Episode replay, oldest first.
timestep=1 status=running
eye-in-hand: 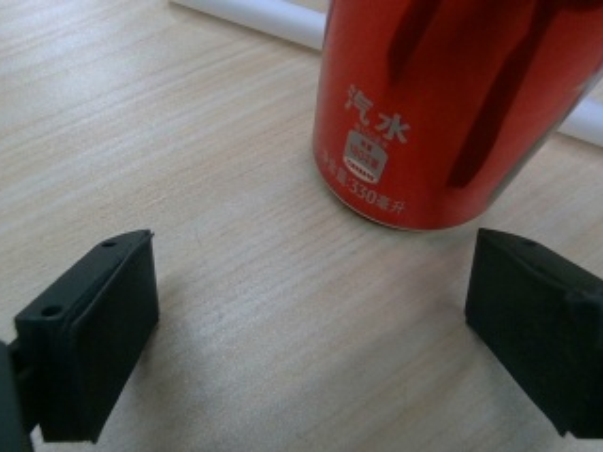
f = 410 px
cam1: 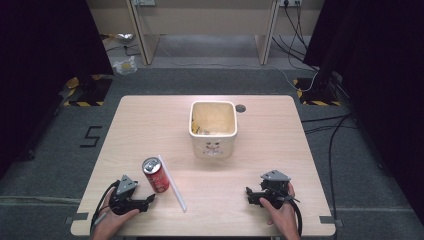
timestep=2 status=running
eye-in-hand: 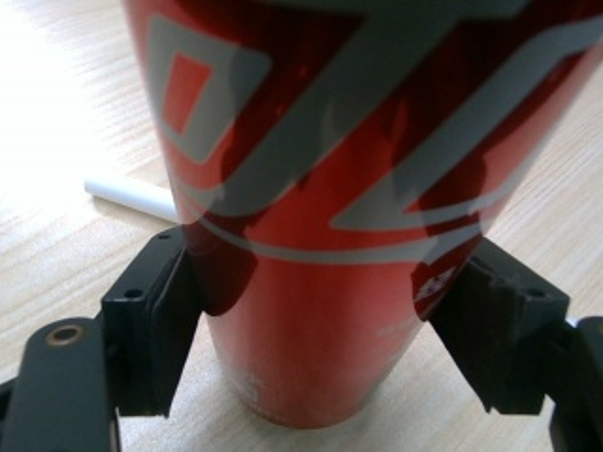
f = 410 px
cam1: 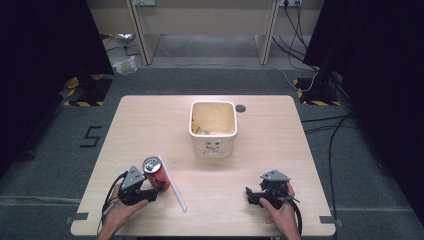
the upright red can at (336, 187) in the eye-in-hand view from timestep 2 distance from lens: 4 centimetres.
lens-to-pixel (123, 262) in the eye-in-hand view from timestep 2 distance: 16 centimetres.
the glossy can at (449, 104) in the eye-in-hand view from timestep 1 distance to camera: 8 centimetres.
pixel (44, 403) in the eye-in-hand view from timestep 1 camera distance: 6 centimetres.
